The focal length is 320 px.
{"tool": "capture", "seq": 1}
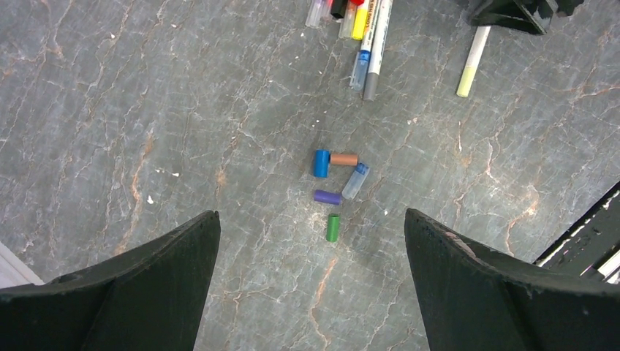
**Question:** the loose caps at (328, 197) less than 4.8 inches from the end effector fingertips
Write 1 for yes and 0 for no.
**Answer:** 0

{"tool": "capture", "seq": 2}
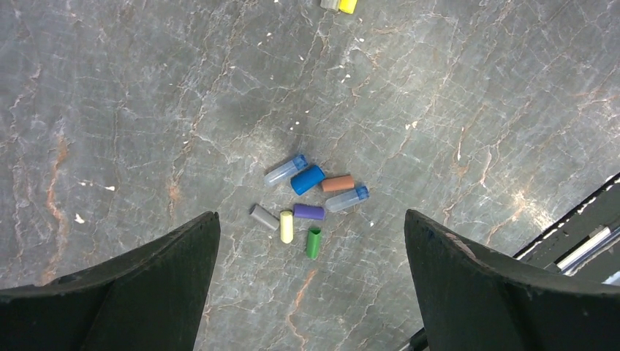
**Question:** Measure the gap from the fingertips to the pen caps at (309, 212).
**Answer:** 6.4 inches

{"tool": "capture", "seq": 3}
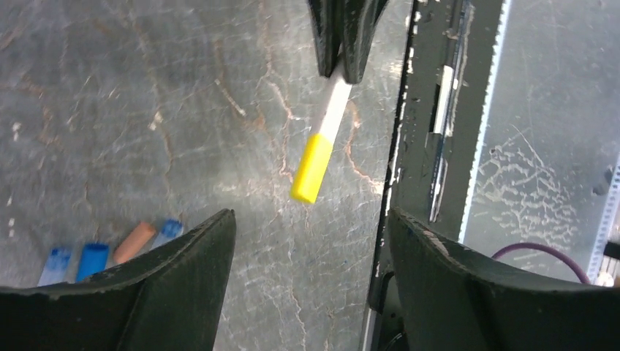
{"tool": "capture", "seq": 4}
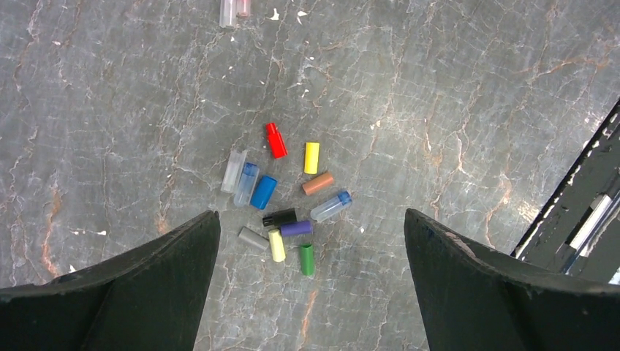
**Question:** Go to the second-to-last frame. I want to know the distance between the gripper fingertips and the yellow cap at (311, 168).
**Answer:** 1.0 inches

